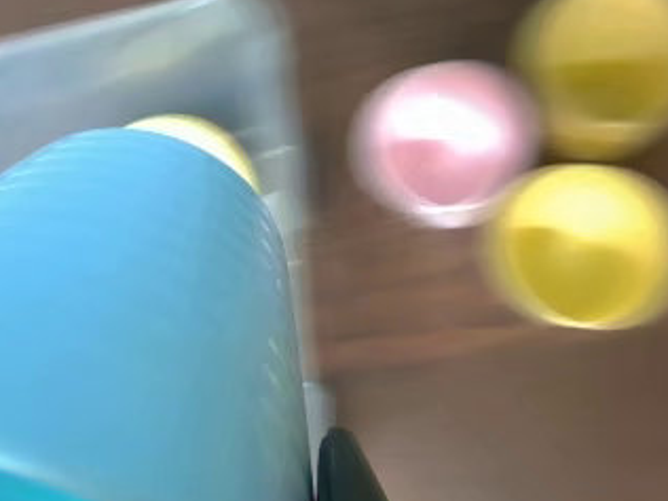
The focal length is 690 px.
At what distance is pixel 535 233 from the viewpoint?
336 mm

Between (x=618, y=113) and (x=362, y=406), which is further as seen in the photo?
(x=362, y=406)

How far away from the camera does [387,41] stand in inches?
17.45

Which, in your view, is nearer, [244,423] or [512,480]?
[244,423]

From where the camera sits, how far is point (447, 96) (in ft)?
1.125

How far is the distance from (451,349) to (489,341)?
0.85 inches

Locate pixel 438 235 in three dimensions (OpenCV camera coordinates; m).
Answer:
(0.061, -0.009, 0.411)

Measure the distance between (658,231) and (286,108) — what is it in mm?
239

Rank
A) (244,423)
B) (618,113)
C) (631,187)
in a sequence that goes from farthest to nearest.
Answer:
(618,113), (631,187), (244,423)

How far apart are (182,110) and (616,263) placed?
0.259 metres

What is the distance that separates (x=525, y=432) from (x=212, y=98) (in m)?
0.260

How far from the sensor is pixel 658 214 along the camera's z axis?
30.9 centimetres

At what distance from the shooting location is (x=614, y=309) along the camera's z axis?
30.9 centimetres

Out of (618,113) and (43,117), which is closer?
(618,113)

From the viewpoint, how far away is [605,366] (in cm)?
37.8

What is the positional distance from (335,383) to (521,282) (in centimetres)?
13.4

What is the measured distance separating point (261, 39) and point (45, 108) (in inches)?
5.86

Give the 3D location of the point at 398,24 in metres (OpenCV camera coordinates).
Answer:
(0.041, -0.147, 0.444)

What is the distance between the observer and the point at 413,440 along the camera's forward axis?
391mm

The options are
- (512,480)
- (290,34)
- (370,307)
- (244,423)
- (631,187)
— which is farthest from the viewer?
(290,34)

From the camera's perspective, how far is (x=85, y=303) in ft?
0.278

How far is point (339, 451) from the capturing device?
0.086 metres

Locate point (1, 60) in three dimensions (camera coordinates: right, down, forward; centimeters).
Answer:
(-16.8, -9.6, 33.4)
